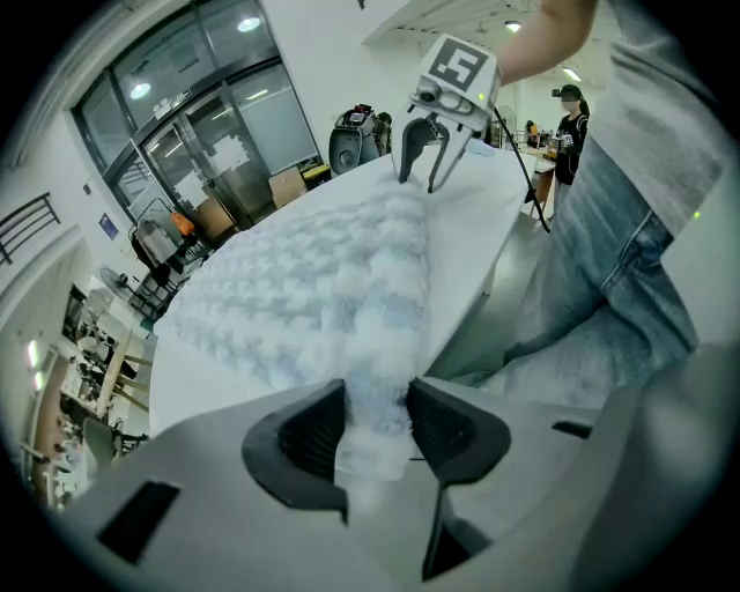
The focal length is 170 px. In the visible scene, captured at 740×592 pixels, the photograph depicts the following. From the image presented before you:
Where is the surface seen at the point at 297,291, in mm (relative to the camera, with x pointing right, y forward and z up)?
(-65, 148, 2)

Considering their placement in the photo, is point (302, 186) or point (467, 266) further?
point (302, 186)

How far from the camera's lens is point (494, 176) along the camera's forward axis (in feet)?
0.972

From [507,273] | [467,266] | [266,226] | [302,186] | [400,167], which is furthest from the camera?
[302,186]

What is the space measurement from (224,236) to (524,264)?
4212 millimetres

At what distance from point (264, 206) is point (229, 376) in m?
3.505

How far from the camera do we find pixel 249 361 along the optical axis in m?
0.123

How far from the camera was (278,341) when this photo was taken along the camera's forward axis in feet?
0.408

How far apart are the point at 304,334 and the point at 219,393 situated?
0.109 metres

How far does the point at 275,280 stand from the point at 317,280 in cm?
5.2

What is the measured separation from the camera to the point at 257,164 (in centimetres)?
217.6

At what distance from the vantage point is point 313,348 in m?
0.116

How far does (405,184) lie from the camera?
0.229m

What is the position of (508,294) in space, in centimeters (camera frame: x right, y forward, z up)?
(81.6, 88.4, -0.2)

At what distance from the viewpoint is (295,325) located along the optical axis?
0.129 meters

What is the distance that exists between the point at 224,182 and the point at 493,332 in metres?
3.895

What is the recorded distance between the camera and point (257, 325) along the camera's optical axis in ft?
0.447

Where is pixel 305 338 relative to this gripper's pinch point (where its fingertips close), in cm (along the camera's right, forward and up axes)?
(-5.6, 1.2, 2.1)

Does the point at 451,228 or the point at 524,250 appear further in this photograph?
the point at 524,250

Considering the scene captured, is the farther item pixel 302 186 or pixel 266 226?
pixel 302 186

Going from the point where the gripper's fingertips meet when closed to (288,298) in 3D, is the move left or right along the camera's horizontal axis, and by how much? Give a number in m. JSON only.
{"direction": "left", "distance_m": 0.081}

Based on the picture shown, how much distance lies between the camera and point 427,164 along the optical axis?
425 millimetres

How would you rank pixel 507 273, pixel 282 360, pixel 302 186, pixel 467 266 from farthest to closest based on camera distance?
pixel 302 186
pixel 507 273
pixel 467 266
pixel 282 360

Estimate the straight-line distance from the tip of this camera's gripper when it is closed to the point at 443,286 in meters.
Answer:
0.093

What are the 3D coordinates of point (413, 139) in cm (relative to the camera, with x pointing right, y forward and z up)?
(5.7, 18.7, 21.0)

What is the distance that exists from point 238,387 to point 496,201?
1.334 feet
